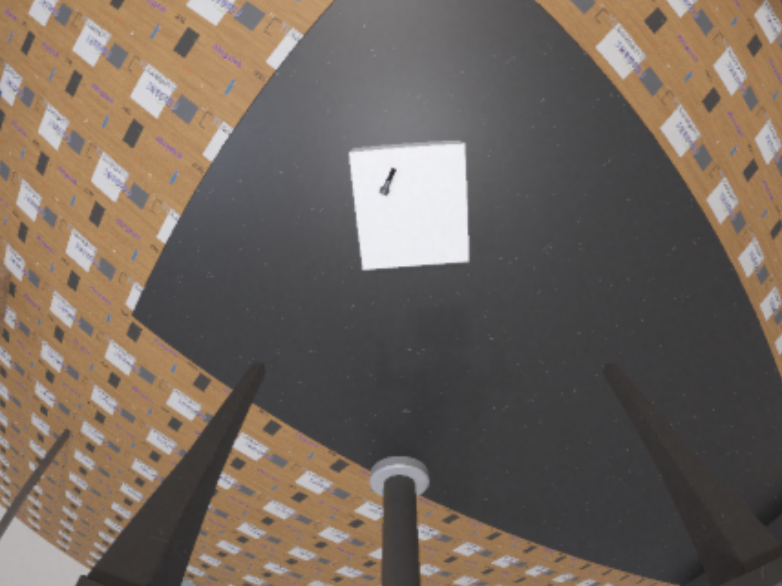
In the gripper's forward direction, the gap from the tips to the bolt near [388, 183] measures 27.5 cm.
In the gripper's forward direction, the gap from the tips to the box near [412, 203] measures 28.3 cm.
In the gripper's forward direction, the gap from the tips to the point at [532, 345] measures 33.0 cm.
In the gripper's forward direction, the gap from the tips to the point at [547, 61] measures 32.5 cm.
